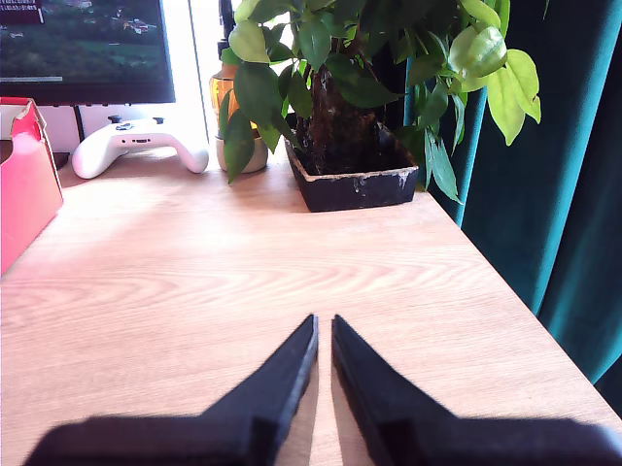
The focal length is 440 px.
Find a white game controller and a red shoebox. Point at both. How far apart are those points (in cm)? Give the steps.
White game controller: at (136, 147), depth ≈ 54.6 cm
Red shoebox: at (23, 183), depth ≈ 38.8 cm
Difference across the image ≈ 7.2 cm
Depth difference = 54.6 - 38.8 = 15.8 cm
Straight-line distance = √(difference across the image² + depth difference²) = √(7.2² + 15.8²) = 17.4 cm
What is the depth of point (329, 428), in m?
0.25
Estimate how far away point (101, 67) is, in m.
0.40
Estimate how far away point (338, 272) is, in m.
0.37
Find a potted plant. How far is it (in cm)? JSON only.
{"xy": [339, 117], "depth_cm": 48.8}
